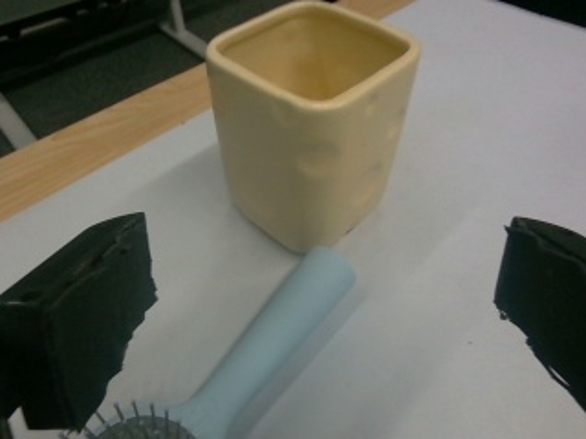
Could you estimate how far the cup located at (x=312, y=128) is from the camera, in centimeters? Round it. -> 16 centimeters
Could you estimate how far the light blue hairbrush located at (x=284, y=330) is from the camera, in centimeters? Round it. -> 19 centimeters
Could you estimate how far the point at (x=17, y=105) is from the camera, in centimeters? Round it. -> 143 centimeters
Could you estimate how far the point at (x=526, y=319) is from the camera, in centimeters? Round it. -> 8 centimeters
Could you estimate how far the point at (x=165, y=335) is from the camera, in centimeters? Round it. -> 21 centimeters
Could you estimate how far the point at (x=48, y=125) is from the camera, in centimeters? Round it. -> 135 centimeters
